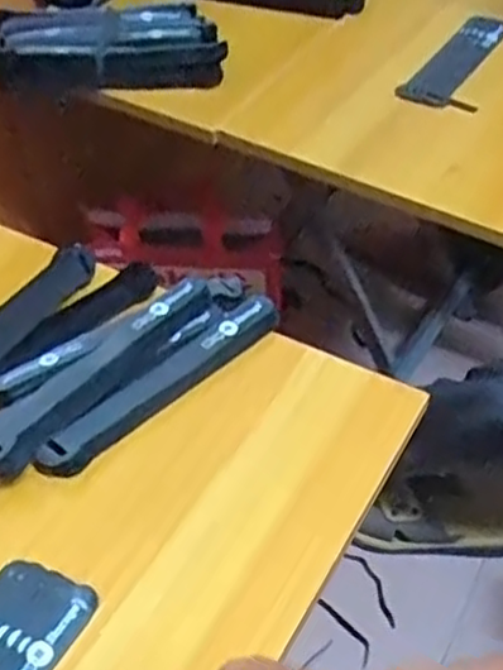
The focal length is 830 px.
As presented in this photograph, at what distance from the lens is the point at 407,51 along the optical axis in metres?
1.226

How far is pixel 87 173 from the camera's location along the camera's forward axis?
3.263 ft

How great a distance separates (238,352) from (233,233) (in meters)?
0.455

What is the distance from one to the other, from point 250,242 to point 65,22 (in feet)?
1.015

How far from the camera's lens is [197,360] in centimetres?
57.8

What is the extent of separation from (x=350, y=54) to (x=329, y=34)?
43mm

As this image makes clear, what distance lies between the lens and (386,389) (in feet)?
1.904

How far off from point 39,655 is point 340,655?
55.6cm

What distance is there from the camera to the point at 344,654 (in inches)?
36.23

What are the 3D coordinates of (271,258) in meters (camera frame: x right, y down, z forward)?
(0.025, -0.092, 1.027)

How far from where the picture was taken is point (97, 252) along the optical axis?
104.4cm

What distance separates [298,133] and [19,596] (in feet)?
3.831

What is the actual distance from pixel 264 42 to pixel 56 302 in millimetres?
852

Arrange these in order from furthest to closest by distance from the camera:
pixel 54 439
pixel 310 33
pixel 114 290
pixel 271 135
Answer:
pixel 271 135, pixel 310 33, pixel 114 290, pixel 54 439

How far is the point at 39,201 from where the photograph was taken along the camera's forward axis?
1.015m

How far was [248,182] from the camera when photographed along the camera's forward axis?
999 millimetres

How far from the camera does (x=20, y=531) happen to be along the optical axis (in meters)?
0.521

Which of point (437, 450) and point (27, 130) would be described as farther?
point (27, 130)

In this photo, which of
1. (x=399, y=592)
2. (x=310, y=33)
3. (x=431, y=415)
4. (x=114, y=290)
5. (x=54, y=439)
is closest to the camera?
(x=54, y=439)

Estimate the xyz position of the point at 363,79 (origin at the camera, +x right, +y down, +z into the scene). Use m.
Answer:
(0.177, -0.399, 1.324)

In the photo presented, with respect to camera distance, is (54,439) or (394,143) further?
(394,143)

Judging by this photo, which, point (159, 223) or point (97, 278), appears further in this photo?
point (159, 223)

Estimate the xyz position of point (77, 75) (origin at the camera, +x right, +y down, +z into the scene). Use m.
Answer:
(-0.182, -0.272, 0.920)
